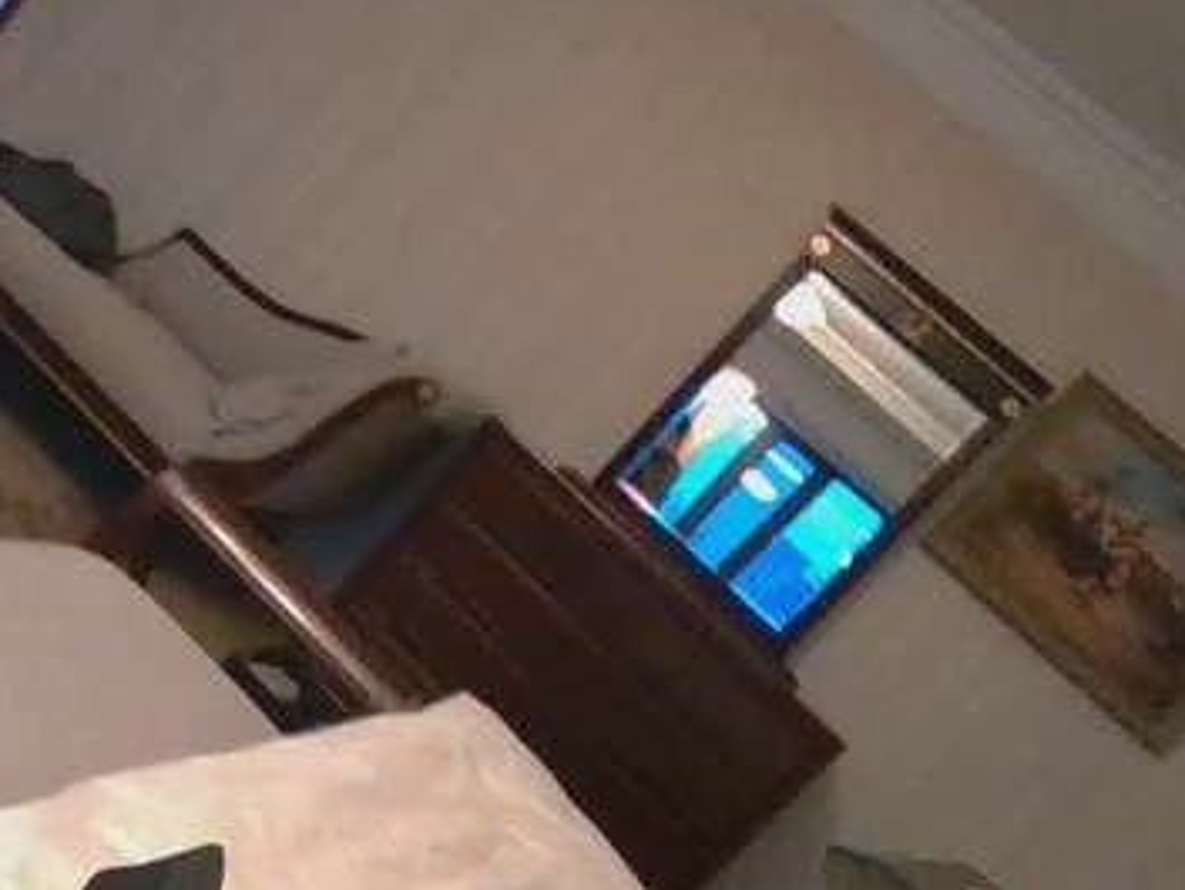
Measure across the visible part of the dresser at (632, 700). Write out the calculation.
Real span: about 111.5 cm
Endpoints: (413, 508), (767, 818)
Span in pixels = sqrt((767 - 413)^2 + (818 - 508)^2) = 471 px
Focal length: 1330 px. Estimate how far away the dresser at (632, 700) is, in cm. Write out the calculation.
Depth = focal length * real span / span in pixels = 1330 * 111.5 / 471 = 314.9 cm
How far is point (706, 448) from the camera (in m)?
3.565
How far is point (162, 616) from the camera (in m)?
1.745
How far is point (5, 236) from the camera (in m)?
3.303
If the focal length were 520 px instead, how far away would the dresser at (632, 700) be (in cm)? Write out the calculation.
Depth = focal length * real span / span in pixels = 520 * 111.5 / 471 = 123.1 cm
